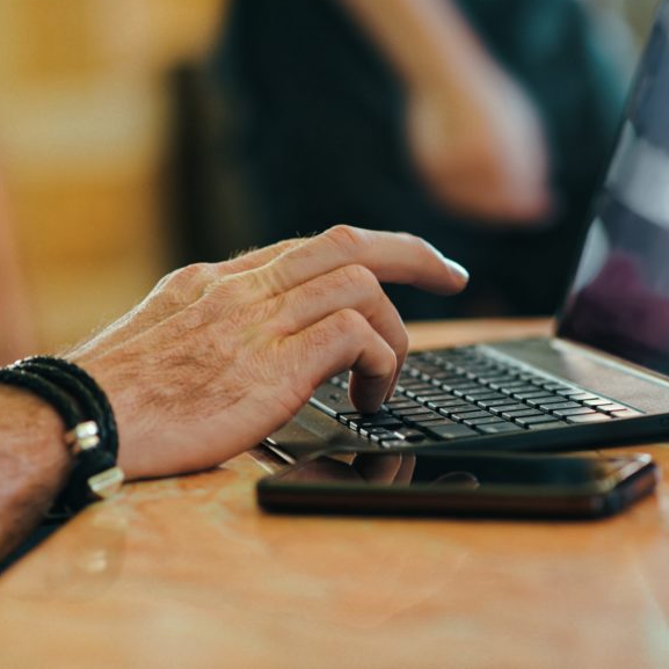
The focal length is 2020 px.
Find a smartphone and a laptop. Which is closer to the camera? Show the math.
Smartphone: pixel (458, 485), depth: about 64.6 cm
Laptop: pixel (660, 238), depth: about 87.1 cm
Compare the depths: 64.6 < 87.1
Closer to the camera: smartphone
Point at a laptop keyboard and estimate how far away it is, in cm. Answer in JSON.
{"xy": [475, 400], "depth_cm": 77.7}
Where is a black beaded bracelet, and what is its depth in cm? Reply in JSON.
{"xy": [75, 421], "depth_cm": 69.3}
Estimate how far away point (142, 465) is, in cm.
70.6
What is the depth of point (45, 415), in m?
0.697
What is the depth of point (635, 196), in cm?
90.6
